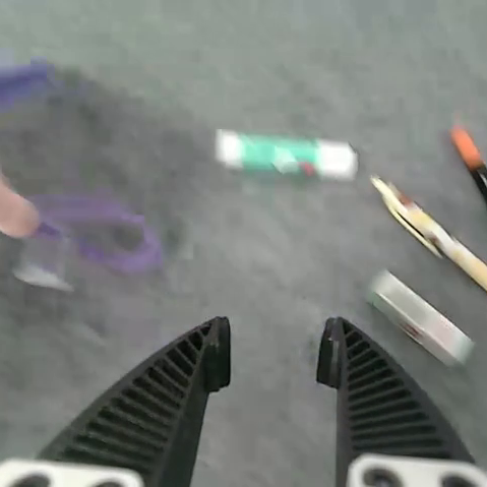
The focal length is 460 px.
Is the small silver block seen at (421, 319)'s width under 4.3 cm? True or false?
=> true
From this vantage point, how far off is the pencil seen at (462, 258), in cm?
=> Its depth is about 27 cm.
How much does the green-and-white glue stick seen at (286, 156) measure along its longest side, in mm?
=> I'd guess 90 mm.
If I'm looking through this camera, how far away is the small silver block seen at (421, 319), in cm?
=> It's roughly 25 cm from the lens.
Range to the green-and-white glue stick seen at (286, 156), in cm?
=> That's 28 cm.
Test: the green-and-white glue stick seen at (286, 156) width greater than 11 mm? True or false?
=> true
